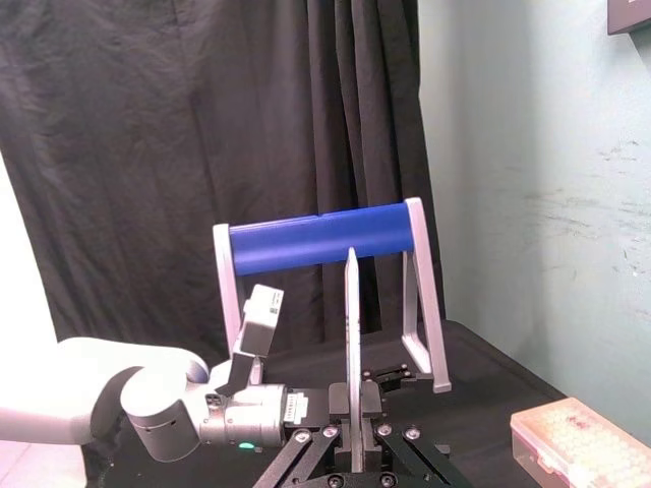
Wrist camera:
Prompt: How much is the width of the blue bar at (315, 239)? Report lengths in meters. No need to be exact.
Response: 0.07 meters wide.

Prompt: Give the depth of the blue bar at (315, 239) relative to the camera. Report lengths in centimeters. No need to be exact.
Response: Maybe 57 centimeters.

